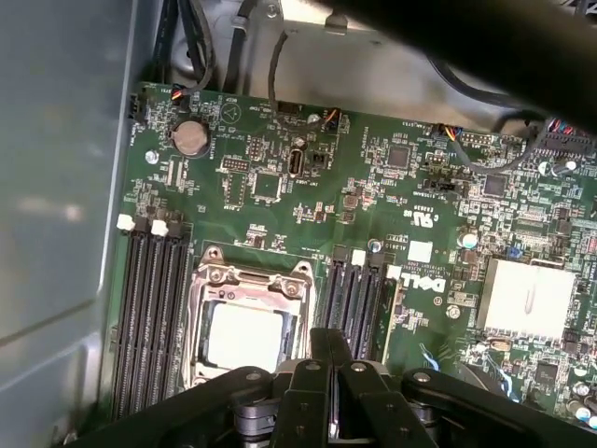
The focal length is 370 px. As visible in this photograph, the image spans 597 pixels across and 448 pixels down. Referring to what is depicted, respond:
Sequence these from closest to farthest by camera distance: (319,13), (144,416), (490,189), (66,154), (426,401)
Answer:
(144,416) < (426,401) < (319,13) < (66,154) < (490,189)

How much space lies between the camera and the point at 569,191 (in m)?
0.210

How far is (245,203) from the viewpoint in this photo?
22.2 centimetres

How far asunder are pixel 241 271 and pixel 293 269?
31 millimetres

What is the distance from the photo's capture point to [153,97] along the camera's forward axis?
0.220 m

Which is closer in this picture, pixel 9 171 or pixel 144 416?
pixel 144 416

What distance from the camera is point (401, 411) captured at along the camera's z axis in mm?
86

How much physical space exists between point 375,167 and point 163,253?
0.448 ft

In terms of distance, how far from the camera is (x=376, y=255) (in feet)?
0.693

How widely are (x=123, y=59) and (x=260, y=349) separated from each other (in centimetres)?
18.7

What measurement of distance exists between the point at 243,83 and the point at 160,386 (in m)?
0.198

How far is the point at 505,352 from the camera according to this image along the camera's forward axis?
22.0 cm

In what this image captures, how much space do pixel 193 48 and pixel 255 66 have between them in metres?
0.040

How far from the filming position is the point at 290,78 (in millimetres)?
227

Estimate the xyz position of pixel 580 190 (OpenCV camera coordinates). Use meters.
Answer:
(0.162, -0.022, 0.210)

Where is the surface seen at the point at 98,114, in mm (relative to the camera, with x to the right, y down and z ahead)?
(-107, -61, 195)

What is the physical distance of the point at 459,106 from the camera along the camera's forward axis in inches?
8.71

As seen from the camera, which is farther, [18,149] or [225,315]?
[225,315]

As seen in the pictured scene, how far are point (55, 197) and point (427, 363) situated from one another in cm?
22.2

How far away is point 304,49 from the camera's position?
0.226 meters

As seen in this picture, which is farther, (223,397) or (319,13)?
(319,13)

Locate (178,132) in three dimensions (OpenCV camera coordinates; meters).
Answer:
(-0.071, -0.056, 0.215)

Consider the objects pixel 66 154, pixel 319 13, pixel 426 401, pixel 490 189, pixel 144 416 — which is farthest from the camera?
pixel 490 189
